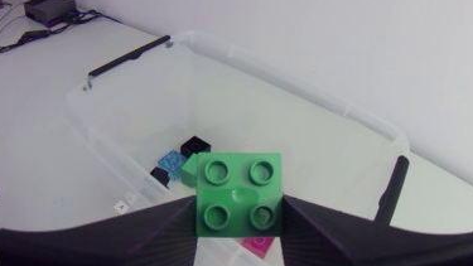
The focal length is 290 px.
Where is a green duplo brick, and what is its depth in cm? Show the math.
Location: (239, 194)
Endpoints: (197, 194), (281, 194)
Span in pixels = 281 - 197 = 84 px
True span ≈ 3.0 cm
Distance from the camera = focal length · true span / span in pixels = 290 · 3.0 / 84 = 10.4 cm
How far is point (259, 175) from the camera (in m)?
0.103
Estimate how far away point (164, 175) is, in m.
0.358
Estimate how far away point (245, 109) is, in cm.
33.9
